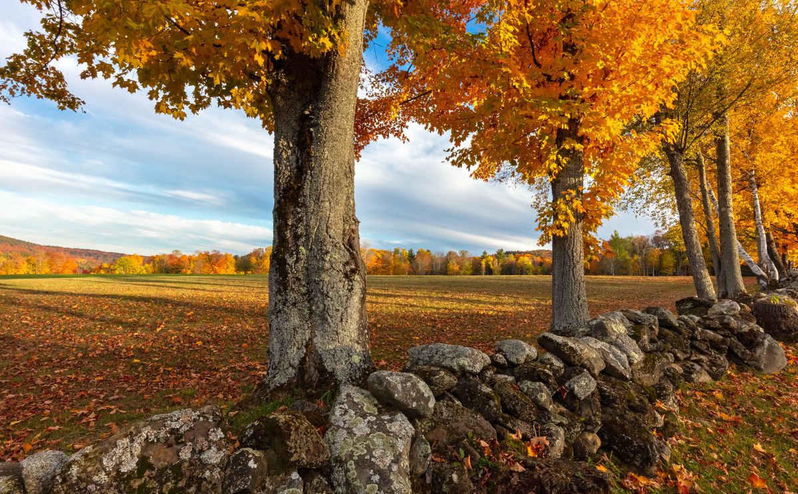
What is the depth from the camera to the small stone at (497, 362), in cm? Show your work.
Edges: (490, 361), (507, 361)
Physical span across the view ≈ 23.5 cm
Apparent span = 507 − 490 = 17 px
Focal length ≈ 360 px
Distance from the camera = focal length × physical span / apparent span = 360 × 23.5 / 17 = 497.6 cm
